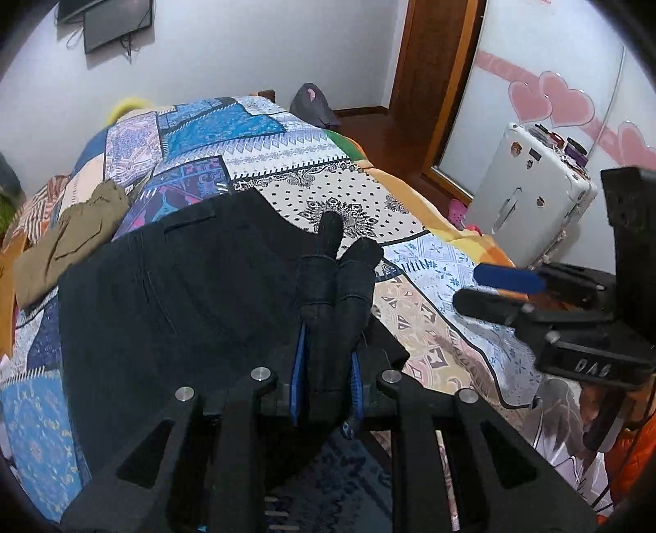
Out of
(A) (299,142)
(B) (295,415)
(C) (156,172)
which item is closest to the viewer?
(B) (295,415)

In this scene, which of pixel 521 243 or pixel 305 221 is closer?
pixel 305 221

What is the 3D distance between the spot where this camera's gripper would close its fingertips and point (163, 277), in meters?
0.125

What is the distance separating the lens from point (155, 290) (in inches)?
5.82

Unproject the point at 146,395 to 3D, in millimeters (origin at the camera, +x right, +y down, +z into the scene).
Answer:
(-108, 78, 105)

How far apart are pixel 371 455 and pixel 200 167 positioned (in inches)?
16.49

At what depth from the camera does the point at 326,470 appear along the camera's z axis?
9.6 centimetres

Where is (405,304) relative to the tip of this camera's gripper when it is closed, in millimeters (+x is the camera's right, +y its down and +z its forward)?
(66, -1, 79)

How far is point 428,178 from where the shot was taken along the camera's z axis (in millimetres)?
1376

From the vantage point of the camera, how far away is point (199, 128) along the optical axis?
1.562ft

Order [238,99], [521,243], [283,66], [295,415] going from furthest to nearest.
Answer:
[283,66]
[521,243]
[238,99]
[295,415]

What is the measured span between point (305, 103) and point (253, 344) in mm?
1730

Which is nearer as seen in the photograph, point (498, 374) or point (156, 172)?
point (498, 374)

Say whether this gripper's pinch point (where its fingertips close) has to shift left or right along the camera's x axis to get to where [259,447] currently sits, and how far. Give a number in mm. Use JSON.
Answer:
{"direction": "left", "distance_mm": 17}

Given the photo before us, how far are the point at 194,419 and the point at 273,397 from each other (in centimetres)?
2.6

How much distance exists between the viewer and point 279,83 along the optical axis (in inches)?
54.93

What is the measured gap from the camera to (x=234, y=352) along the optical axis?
131mm

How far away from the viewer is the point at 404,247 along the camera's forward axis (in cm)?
30.6

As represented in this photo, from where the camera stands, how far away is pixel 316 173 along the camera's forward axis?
407 mm

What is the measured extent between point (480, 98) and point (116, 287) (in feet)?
4.689

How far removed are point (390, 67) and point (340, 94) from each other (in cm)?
60.0

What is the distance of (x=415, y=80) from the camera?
1588mm

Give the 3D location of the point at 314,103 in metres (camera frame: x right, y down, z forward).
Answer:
(-0.099, -1.081, 1.438)

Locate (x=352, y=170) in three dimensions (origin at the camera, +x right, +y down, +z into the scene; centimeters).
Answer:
(4.1, -16.7, 42.6)

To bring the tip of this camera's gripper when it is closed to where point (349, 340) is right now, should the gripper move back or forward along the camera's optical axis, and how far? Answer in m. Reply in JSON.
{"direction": "back", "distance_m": 0.029}

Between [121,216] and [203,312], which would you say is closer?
[203,312]

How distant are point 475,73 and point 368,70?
121.3cm
